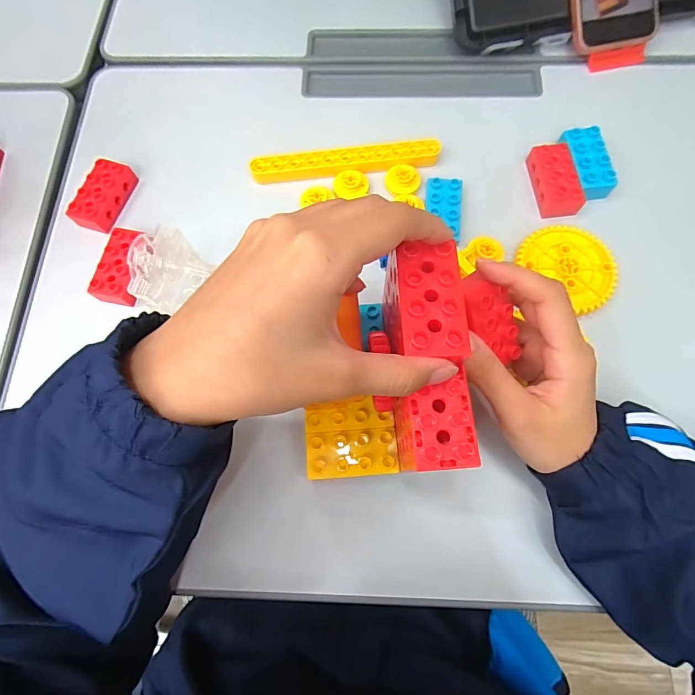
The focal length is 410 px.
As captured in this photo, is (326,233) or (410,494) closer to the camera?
(326,233)

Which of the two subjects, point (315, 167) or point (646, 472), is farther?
point (315, 167)

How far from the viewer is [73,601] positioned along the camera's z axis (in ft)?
0.64

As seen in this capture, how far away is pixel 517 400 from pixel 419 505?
0.12m

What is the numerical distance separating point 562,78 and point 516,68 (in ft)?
0.15

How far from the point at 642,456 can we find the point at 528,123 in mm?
323

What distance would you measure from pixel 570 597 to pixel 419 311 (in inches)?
9.29

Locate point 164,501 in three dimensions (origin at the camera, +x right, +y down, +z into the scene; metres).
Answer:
(-0.077, 0.065, 0.173)

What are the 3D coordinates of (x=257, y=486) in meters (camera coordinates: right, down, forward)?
(-0.068, 0.105, 0.310)

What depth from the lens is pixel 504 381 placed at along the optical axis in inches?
9.44

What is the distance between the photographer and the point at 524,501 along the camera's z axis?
0.30 meters

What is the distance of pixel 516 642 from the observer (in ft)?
1.26

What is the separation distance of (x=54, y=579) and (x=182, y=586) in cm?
11.5

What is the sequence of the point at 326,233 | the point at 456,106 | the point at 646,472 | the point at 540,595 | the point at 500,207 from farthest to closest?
1. the point at 456,106
2. the point at 500,207
3. the point at 540,595
4. the point at 646,472
5. the point at 326,233

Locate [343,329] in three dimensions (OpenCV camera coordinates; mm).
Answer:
(-2, -11, 252)

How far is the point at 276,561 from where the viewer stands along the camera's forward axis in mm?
296

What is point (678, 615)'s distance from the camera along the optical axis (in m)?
0.23

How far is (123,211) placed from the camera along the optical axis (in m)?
0.38

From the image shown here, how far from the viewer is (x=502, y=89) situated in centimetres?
42.0

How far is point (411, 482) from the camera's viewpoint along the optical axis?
305mm

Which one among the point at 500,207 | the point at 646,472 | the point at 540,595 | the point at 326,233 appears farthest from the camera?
the point at 500,207

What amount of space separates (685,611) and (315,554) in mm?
221
